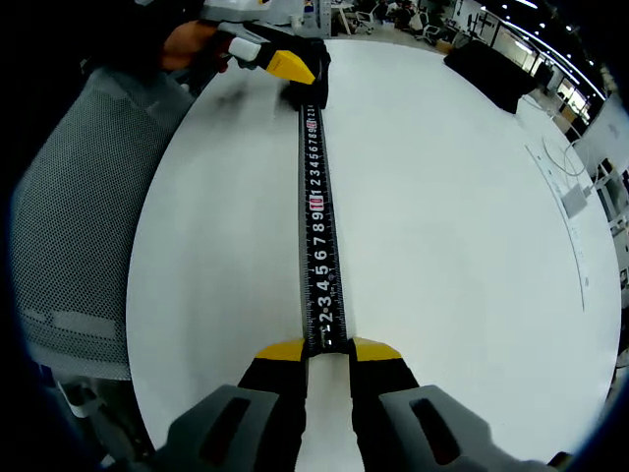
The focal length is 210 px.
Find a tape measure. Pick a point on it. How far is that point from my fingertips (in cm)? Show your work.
Where the fingertips would meet: pixel (329, 337), depth ≈ 12.5 cm
Tape measure: pixel (321, 289), depth ≈ 12.6 cm
Ahead = object depth - fingertip depth = 12.6 - 12.5 = 0.1 cm
Right of the fingertips ≈ -0.5 cm
Down from the fingertips ≈ -3.2 cm
Distance = √(ahead² + right² + down²) = √(0.1² + (-0.5)² + (-3.2)²) = 3.2 cm
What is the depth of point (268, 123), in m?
0.206
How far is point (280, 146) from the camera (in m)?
0.189
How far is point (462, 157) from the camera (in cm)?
18.3
